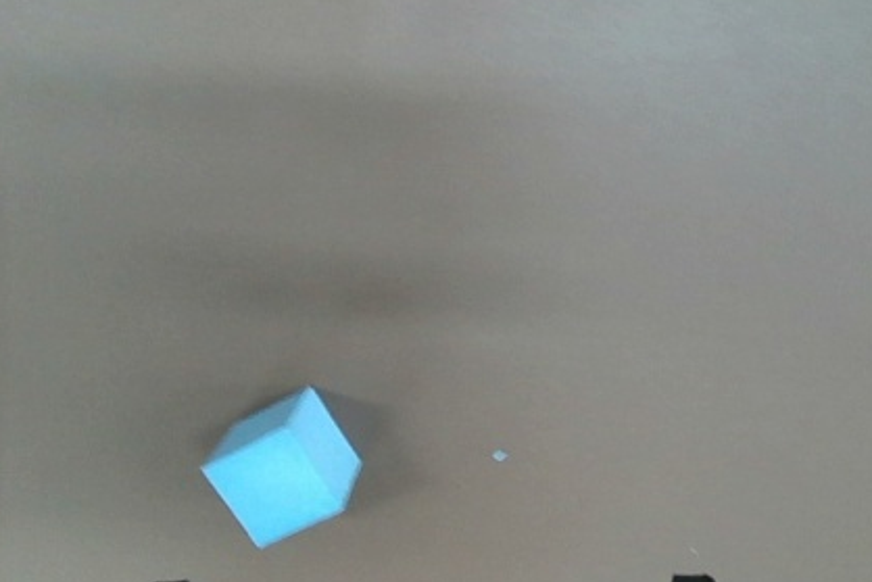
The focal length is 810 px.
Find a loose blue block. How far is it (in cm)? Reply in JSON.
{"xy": [282, 468], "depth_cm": 46.1}
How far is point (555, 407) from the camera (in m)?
0.51
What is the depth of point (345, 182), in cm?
47.2
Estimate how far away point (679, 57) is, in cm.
44.4
